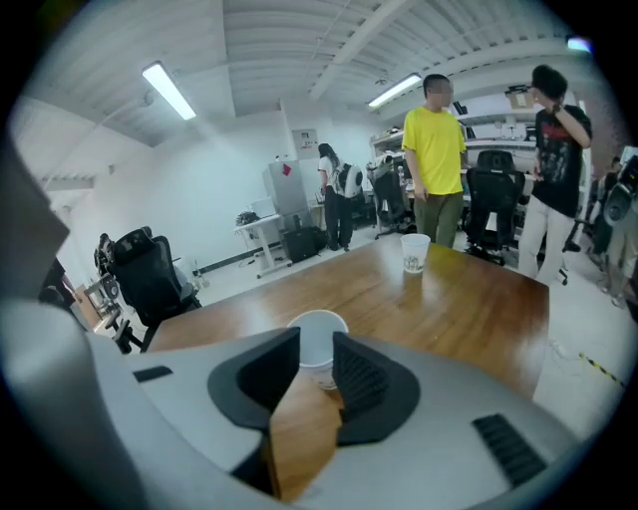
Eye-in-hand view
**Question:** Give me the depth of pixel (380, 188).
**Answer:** 188.2 centimeters

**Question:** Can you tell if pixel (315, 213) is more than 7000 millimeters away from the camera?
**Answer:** no

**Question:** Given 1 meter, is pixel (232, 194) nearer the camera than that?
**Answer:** no

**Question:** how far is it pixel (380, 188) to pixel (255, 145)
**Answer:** 229.7 centimeters

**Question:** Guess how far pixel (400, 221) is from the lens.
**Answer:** 217.8 centimeters

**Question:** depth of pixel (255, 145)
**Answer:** 228.1 centimeters

